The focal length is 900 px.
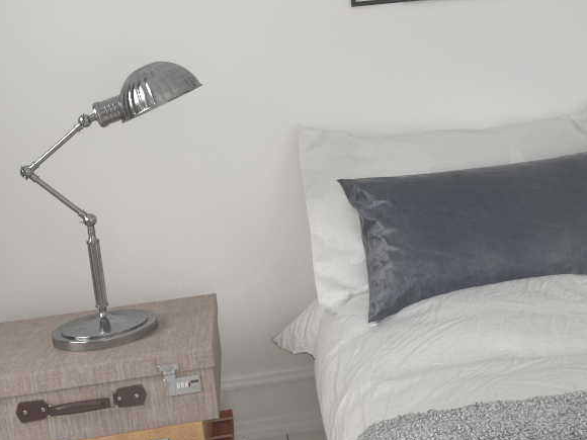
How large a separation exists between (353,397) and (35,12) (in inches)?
61.2

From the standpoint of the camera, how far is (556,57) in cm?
289

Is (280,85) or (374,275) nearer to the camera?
(374,275)

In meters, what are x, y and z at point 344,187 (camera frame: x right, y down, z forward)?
(0.15, -0.09, 2.57)

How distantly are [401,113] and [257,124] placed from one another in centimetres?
47

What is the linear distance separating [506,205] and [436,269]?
275mm

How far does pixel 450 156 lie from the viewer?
2.62 metres

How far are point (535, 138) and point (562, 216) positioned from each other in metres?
0.43

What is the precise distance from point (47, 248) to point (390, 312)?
1188mm

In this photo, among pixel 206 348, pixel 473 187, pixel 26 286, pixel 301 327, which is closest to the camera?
pixel 206 348

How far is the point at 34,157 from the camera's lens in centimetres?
283

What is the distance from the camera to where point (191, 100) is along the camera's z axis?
2833 millimetres

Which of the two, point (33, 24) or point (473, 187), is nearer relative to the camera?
point (473, 187)

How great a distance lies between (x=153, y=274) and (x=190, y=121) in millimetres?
502

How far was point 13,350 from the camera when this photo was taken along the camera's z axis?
7.92 ft

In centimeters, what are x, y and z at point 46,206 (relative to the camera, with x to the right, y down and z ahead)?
(-76, -4, 286)

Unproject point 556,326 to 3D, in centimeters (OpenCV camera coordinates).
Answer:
(61, 25, 205)

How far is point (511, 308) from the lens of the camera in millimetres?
2147

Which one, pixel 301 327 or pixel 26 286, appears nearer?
pixel 301 327

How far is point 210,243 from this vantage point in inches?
115

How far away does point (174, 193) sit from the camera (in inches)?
113

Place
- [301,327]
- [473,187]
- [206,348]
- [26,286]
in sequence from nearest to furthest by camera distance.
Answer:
1. [206,348]
2. [473,187]
3. [301,327]
4. [26,286]

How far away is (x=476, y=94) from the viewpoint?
2.89 metres
